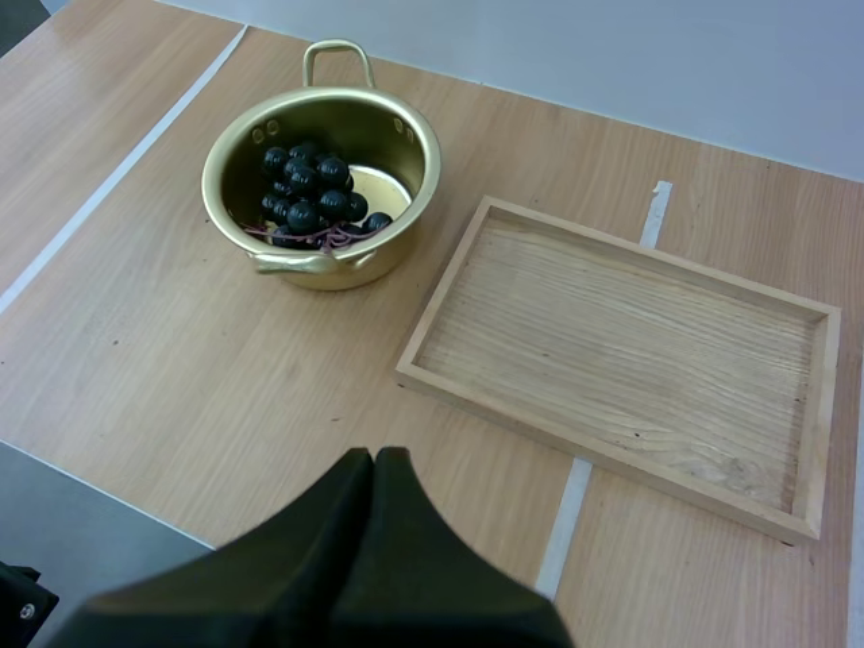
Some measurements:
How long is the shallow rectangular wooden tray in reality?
At its longest, the shallow rectangular wooden tray measures roughly 0.263 meters.
